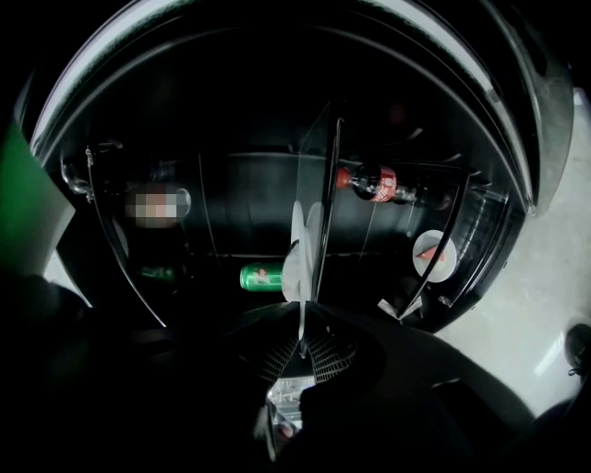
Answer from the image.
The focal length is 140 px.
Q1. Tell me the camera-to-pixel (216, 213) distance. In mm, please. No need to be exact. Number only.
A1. 283

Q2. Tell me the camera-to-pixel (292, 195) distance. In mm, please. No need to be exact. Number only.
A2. 302

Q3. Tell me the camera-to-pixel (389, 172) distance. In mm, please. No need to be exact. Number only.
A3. 175

